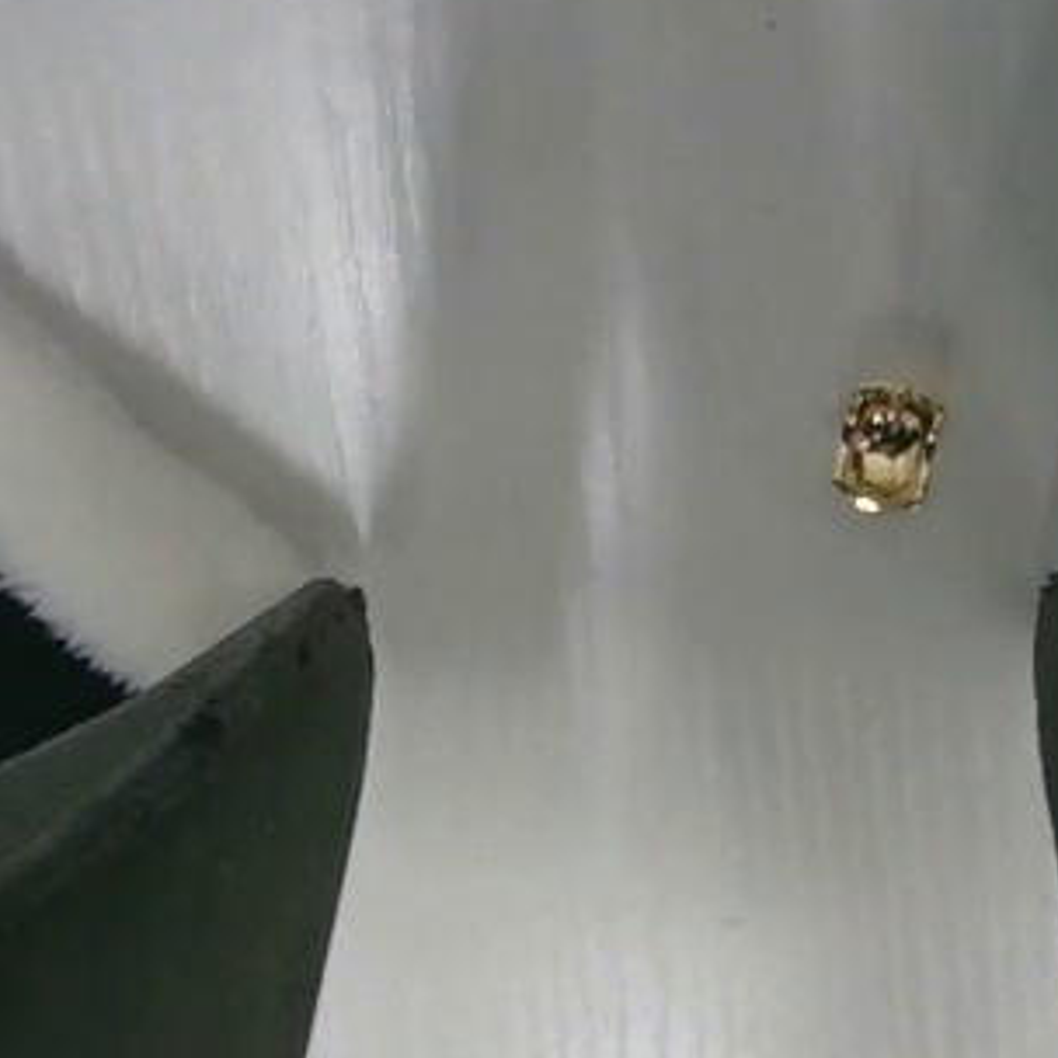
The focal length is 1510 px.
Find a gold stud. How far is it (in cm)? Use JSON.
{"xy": [892, 422], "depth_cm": 14.4}
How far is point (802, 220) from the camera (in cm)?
14.0
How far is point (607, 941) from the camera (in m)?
0.17
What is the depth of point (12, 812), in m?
0.09
